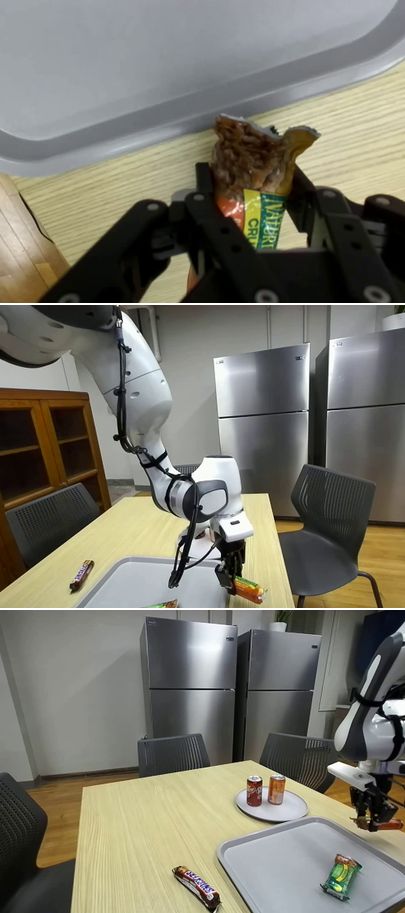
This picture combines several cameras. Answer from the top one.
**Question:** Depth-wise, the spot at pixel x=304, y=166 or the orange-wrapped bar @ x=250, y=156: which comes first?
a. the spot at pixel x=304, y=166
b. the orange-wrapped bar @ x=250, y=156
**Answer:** b. the orange-wrapped bar @ x=250, y=156

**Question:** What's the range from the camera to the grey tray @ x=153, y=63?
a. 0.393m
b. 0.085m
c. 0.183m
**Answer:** c. 0.183m

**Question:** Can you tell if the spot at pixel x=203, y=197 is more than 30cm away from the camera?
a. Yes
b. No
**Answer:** b. No

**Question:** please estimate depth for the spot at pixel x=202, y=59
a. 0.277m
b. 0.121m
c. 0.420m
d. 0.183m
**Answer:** d. 0.183m

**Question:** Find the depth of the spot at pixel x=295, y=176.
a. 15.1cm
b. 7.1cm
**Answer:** a. 15.1cm

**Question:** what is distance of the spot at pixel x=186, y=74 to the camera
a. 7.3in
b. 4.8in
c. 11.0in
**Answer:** a. 7.3in

